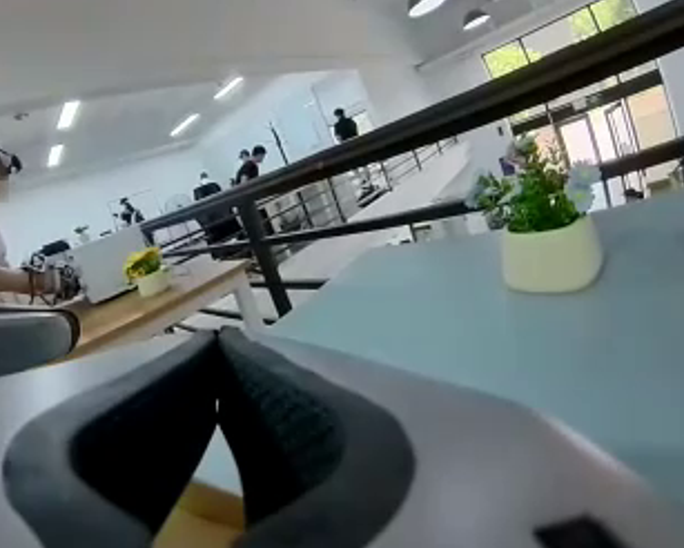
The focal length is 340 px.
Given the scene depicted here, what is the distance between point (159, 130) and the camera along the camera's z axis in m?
4.605

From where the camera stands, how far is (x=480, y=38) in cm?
522.2

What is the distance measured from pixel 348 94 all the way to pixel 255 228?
182.75 inches

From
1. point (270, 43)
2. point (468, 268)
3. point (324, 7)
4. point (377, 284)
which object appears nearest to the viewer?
point (468, 268)

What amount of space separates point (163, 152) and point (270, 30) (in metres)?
3.033

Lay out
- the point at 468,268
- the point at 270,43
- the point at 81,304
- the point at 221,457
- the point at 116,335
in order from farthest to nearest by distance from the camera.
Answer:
the point at 270,43 → the point at 81,304 → the point at 116,335 → the point at 468,268 → the point at 221,457

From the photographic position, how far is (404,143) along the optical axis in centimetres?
76.4

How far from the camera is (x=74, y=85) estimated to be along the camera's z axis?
5.328ft

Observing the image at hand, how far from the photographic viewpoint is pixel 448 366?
390mm

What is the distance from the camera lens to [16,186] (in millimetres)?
3508

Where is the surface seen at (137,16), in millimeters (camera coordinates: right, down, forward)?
(-1640, -2148, 1902)

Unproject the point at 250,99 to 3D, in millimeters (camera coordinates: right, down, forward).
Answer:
(-1433, -2930, 5033)

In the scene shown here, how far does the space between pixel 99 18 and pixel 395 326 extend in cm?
303.3

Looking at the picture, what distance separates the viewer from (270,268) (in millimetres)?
1290

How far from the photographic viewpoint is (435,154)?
6.123 m

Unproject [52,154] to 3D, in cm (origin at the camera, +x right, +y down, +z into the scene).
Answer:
(-454.0, -165.8, 377.9)

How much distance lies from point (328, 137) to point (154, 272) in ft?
14.893

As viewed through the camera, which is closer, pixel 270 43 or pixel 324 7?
pixel 270 43

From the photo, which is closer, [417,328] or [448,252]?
[417,328]

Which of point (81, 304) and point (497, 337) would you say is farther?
point (81, 304)

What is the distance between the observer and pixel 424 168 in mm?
5621

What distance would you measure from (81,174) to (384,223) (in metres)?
5.550

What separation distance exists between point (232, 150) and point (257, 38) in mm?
2394
